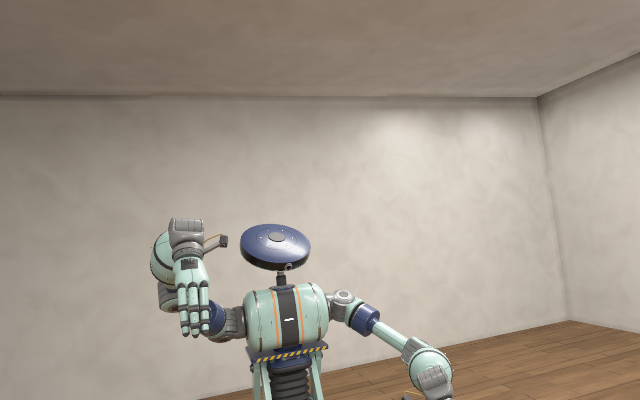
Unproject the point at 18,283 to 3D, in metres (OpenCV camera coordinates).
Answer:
(-2.823, 0.782, 3.799)

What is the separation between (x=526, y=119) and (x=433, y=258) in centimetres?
252.9

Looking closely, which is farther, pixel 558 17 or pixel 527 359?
pixel 527 359

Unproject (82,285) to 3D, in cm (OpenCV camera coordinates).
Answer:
(-231.3, 83.3, 395.1)

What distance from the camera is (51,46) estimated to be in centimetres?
313.3

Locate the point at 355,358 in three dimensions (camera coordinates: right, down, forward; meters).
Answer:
(0.410, 1.830, 4.685)

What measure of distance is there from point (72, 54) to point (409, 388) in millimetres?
4171

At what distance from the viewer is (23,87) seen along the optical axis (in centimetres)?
381.0

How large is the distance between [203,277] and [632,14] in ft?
14.742

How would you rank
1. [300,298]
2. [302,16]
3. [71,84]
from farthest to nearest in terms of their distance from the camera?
[71,84], [302,16], [300,298]

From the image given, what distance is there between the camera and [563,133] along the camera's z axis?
553.4 centimetres

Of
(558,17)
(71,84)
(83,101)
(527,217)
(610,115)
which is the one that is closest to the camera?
(558,17)

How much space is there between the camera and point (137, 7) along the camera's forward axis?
2.748 m

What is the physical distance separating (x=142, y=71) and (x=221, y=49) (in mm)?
841

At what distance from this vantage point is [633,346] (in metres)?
4.370

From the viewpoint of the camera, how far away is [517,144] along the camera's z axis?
18.768 ft

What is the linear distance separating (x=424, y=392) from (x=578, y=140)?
17.974 feet

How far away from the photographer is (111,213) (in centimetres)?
409.6

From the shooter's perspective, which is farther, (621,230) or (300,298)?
(621,230)

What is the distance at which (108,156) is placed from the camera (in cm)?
414.4

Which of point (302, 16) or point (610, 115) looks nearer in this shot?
point (302, 16)

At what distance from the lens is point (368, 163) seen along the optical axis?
196.96 inches

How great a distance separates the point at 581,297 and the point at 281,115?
15.228 feet
